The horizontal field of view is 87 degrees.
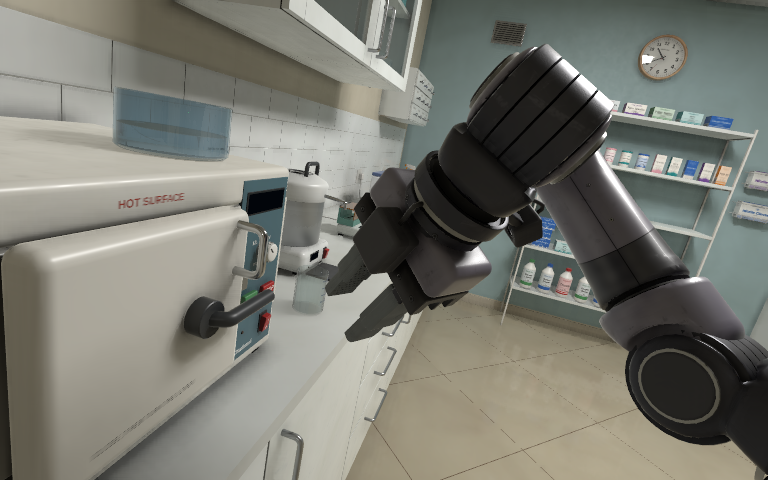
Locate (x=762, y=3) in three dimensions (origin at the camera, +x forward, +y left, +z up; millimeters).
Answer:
(2678, -2519, 1574)

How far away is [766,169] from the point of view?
2.886 meters

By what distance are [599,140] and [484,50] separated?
340.4 cm

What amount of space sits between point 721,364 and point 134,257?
0.482 m

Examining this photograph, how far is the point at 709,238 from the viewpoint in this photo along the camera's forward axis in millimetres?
2785

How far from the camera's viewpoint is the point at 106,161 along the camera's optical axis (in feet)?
1.401

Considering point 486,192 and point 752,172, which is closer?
point 486,192

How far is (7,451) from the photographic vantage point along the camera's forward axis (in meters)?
0.329

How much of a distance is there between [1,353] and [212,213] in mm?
214

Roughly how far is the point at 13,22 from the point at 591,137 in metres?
0.860

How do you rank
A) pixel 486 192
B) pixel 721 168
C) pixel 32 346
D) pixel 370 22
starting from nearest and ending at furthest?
pixel 486 192
pixel 32 346
pixel 370 22
pixel 721 168

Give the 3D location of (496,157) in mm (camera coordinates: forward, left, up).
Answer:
(228, -64, 47)

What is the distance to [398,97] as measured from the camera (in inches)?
99.39

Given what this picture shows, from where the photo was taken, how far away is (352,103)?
2113mm

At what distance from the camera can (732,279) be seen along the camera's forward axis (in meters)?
3.076

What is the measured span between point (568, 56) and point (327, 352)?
3182 mm

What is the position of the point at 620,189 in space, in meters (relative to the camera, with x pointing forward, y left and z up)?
(0.409, -0.240, 0.051)

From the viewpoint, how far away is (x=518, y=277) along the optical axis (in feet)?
11.353

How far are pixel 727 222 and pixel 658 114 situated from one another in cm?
104.5

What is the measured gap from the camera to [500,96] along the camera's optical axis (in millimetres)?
204

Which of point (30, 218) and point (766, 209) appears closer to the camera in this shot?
point (30, 218)

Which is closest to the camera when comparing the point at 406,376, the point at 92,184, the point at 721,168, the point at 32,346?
the point at 32,346

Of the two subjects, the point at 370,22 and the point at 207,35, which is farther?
the point at 370,22
